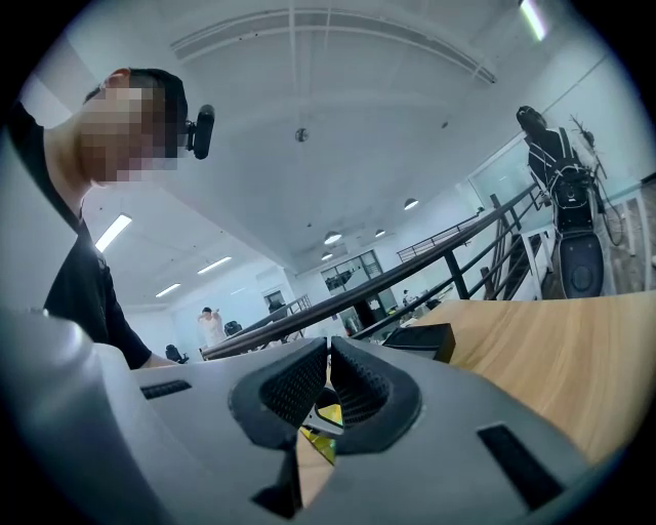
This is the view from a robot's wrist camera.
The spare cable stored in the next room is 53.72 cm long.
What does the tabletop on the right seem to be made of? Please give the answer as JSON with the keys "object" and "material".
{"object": "tabletop", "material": "wood or wood-effect laminate"}

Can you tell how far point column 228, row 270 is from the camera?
The depth is 5.11 metres.

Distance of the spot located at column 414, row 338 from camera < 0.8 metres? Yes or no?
Yes

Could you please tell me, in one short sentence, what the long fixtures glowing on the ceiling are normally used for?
They are normally used to light up the room.

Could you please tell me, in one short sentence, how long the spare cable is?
The spare cable is 53.72 cm long.

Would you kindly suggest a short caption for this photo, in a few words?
Gripper's view of a bright workspace

